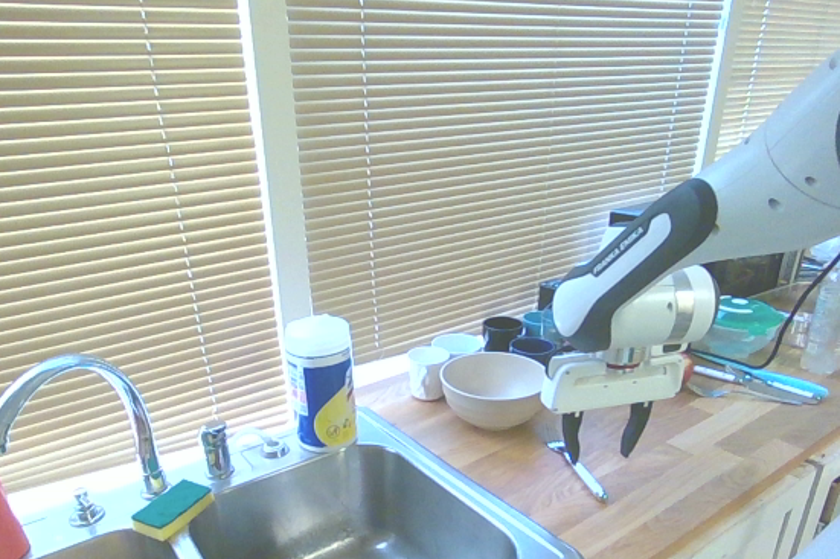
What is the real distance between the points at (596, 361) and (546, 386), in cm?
7.2
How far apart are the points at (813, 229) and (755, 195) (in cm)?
5.0
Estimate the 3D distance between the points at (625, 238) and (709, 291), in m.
0.150
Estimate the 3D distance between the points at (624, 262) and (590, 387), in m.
0.270
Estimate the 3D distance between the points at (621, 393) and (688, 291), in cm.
21.2
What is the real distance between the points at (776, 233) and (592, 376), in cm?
35.2
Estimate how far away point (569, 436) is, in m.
0.857
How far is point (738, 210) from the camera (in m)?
0.485
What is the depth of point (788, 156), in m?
0.438
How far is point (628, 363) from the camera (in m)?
0.778
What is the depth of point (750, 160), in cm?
47.4
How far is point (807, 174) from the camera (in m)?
0.432
